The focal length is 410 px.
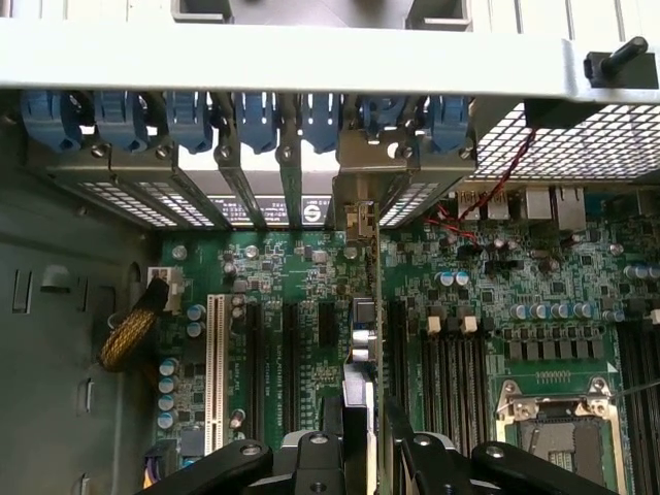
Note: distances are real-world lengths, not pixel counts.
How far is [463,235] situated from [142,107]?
0.609 feet

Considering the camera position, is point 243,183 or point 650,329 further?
point 650,329

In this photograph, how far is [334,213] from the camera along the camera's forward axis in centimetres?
20.6

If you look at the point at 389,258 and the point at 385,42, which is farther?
the point at 389,258

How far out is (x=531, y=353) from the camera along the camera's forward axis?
0.24 meters

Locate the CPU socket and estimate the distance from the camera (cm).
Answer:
(551, 423), 23.6 cm

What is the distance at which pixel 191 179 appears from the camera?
0.483ft

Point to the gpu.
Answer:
(362,340)

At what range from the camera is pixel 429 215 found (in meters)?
0.24

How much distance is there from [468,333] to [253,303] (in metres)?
0.13

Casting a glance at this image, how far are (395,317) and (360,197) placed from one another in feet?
0.30

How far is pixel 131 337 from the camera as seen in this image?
16.4 centimetres

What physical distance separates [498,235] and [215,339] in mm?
178

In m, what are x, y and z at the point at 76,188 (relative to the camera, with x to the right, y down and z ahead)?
(-0.092, -0.023, 0.146)

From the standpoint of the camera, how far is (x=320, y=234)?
0.24 meters

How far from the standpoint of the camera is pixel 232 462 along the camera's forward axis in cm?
8.7

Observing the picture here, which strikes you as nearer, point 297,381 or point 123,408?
point 123,408

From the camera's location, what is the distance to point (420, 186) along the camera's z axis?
0.16m

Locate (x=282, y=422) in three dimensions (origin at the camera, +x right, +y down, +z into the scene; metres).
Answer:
(-0.027, 0.095, 0.227)
